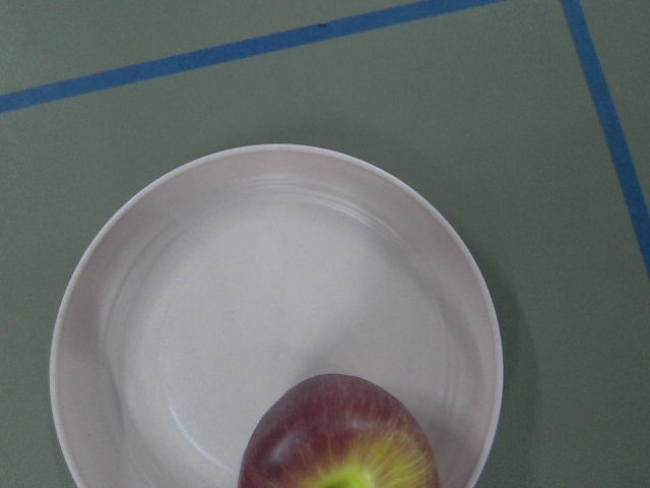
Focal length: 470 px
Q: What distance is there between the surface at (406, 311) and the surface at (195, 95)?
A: 158 mm
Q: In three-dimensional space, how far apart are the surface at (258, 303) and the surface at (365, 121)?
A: 110 mm
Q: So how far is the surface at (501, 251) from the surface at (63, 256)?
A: 225 mm
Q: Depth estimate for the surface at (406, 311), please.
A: 232 mm
